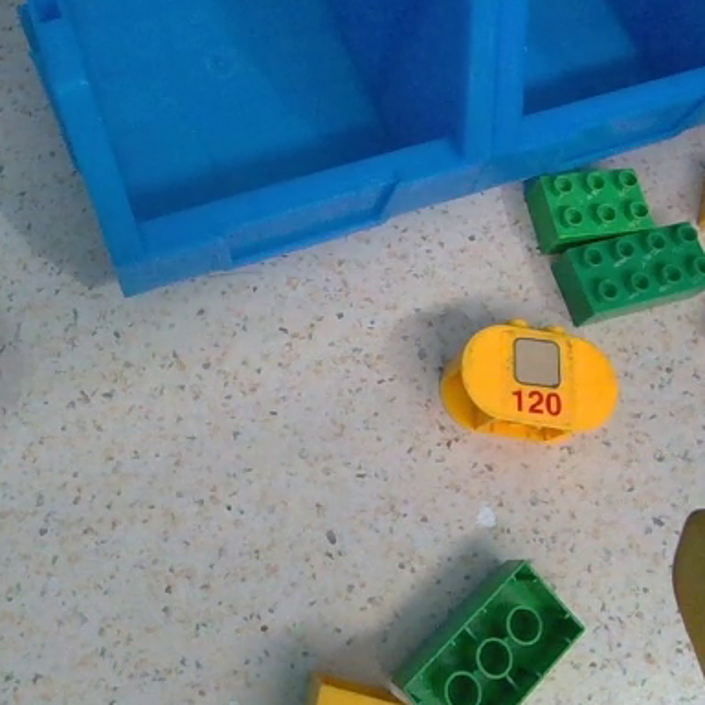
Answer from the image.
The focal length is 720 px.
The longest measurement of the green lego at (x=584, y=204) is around 52 mm.
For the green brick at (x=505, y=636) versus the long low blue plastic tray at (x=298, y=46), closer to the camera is the green brick.
